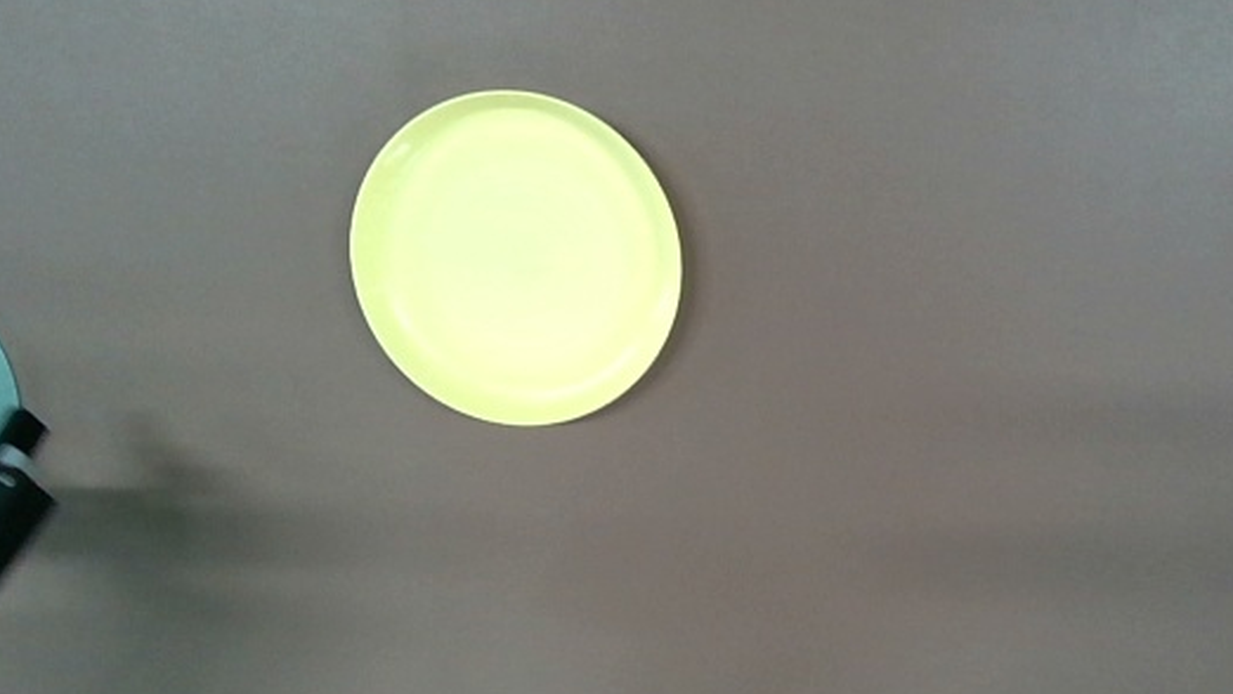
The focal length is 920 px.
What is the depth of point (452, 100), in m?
0.489
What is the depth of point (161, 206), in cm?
51.9
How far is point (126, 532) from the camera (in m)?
0.584
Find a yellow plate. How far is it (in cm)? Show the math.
Pixel: (518, 253)
Edge pixels: (516, 90), (516, 426)
Size in pixels = 426 - 90 = 336 px
Actual size ≈ 18.8 cm
Distance = focal length × actual size / size in pixels = 920 × 18.8 / 336 = 51.5 cm
